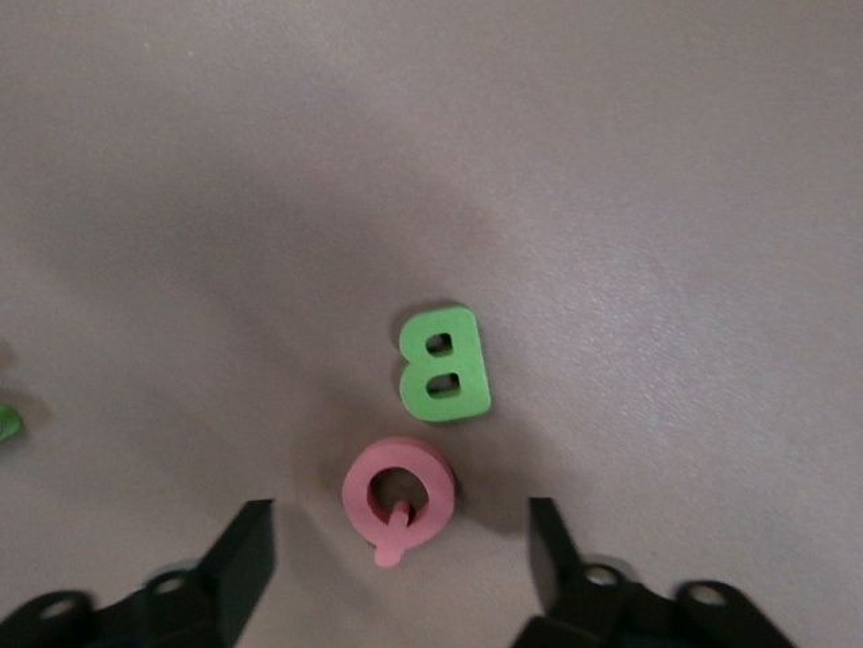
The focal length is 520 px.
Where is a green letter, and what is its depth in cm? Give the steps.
Pixel: (445, 384)
Edge pixels: (430, 311), (450, 419)
Span in pixels = √((450 − 430)² + (419 − 311)²) = 110 px
Actual span ≈ 3.1 cm
Depth = focal length × actual span ÷ span in pixels = 520 × 3.1 ÷ 110 = 14.7 cm
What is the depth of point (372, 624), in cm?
16.7
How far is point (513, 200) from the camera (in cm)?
14.9
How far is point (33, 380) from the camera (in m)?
0.157
